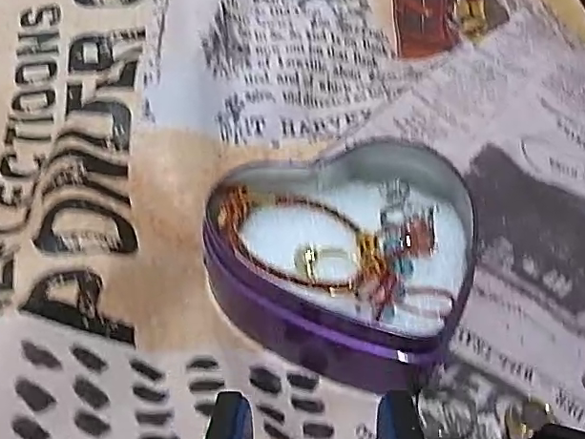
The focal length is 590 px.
teleop here, will the purple heart-shaped tin fit between the pads at 5 cm open? nope
What's the depth of the newspaper-print blanket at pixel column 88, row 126 in this frame in cm? Number only. 23.5
Estimate depth: the purple heart-shaped tin. In cm, please. Number only. 18.4
